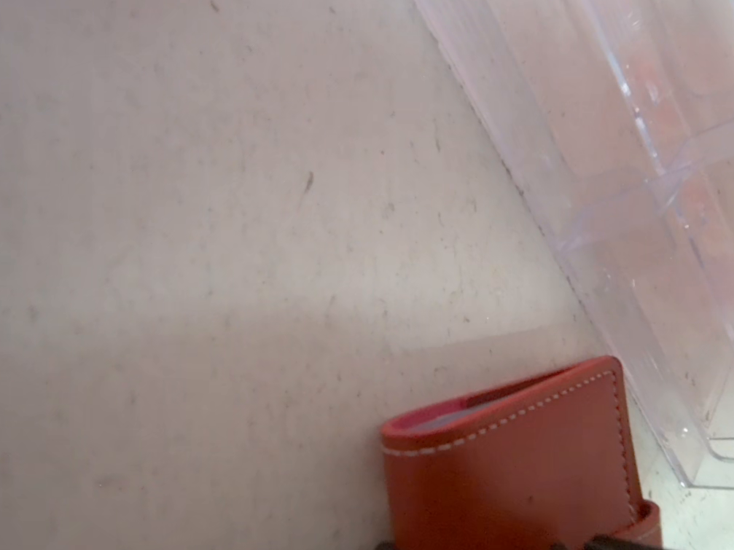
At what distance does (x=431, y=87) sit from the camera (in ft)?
0.375

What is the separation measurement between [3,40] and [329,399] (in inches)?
2.70

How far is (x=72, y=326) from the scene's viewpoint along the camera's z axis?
3.17 inches

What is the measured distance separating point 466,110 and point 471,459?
0.077 m

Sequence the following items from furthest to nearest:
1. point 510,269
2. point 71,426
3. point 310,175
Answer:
point 510,269 → point 310,175 → point 71,426

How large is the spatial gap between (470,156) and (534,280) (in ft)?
0.114

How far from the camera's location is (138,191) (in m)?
0.086

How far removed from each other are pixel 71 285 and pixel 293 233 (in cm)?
3.3

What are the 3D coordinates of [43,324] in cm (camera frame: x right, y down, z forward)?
(-4.3, 0.7, 7.9)

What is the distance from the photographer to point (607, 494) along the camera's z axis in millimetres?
107

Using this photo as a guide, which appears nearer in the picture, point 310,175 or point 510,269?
point 310,175

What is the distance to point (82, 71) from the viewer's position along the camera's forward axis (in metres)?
0.085

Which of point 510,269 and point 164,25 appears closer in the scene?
point 164,25

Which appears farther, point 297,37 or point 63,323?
point 297,37

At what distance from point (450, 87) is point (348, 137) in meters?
0.031

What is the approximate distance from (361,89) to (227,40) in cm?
2.6

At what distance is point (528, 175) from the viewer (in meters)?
0.126

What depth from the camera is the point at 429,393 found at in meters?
0.106

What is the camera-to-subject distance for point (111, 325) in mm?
82

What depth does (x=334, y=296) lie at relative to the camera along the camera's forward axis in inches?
3.88

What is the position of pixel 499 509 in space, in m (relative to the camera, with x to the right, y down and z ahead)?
(0.025, 0.042, 0.088)

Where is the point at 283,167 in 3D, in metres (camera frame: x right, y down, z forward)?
(-0.014, -0.018, 0.097)

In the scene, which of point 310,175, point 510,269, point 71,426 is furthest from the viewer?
point 510,269
